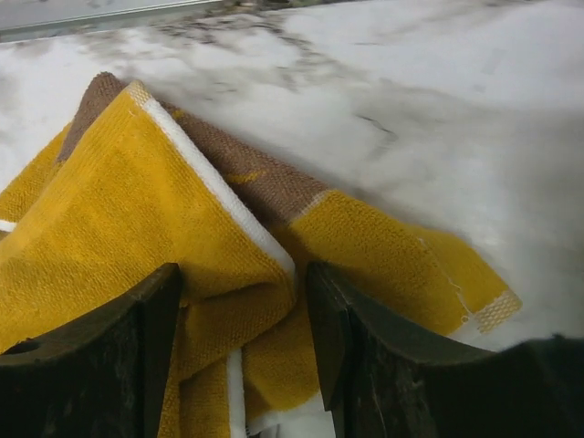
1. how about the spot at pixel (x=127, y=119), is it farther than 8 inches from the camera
no
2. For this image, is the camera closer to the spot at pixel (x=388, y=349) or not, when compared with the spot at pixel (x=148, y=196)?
yes
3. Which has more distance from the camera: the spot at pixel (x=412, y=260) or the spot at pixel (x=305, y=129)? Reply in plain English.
The spot at pixel (x=305, y=129) is further.
